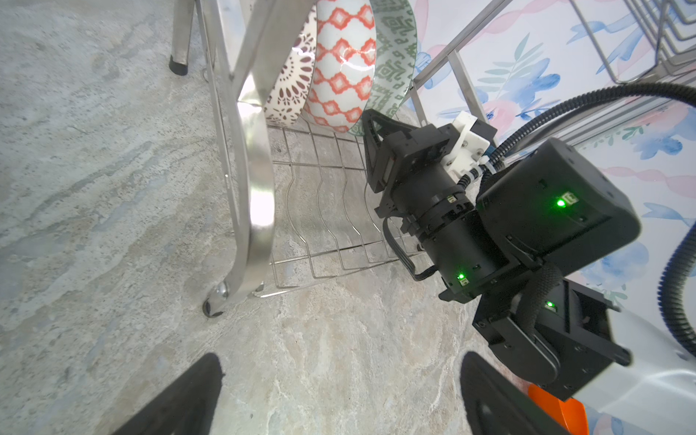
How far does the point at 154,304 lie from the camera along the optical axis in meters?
0.179

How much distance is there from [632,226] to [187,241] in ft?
0.980

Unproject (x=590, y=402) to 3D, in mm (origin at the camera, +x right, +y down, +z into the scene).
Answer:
(174, 124, 180)

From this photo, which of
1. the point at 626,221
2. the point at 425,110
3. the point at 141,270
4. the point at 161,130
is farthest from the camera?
the point at 425,110

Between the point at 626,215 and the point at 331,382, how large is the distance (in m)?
0.249

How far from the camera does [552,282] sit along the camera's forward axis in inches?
6.50

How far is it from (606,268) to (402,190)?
2.252ft

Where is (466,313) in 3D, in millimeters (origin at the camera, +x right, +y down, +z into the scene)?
(201, 154, 426)

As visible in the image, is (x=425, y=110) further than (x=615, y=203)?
Yes

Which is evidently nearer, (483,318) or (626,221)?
(626,221)

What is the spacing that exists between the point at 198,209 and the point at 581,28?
67.5 cm

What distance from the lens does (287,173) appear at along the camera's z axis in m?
0.294

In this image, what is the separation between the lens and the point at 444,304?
0.397m

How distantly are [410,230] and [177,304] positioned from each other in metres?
0.205

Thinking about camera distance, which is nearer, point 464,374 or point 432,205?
point 464,374

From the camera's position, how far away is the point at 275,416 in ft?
0.666

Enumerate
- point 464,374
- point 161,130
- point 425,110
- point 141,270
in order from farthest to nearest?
1. point 425,110
2. point 161,130
3. point 141,270
4. point 464,374

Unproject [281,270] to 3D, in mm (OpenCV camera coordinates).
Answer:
(-68, 50, 250)

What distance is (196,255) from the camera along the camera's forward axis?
0.679ft

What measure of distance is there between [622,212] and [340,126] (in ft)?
0.657

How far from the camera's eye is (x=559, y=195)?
5.75 inches

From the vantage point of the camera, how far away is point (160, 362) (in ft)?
0.560

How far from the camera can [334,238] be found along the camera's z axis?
30.4 centimetres
